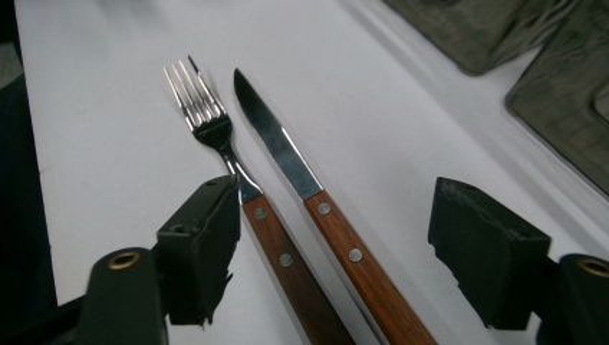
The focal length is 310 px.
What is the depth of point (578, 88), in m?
0.146
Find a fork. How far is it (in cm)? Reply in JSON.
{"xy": [206, 115], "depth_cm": 19.5}
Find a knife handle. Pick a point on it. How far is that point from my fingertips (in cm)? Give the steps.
Where the fingertips would meet: pixel (329, 190), depth ≈ 11.2 cm
Knife handle: pixel (394, 315), depth ≈ 12.8 cm
Ahead = object depth - fingertip depth = 12.8 - 11.2 = 1.6 cm
Right of the fingertips ≈ 2.8 cm
Down from the fingertips ≈ 5.2 cm
Total distance = sqrt(ahead^2 + right^2 + down^2) = sqrt(1.6^2 + 2.8^2 + 5.2^2) = 6.1 cm
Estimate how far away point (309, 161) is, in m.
0.176
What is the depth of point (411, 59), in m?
0.210
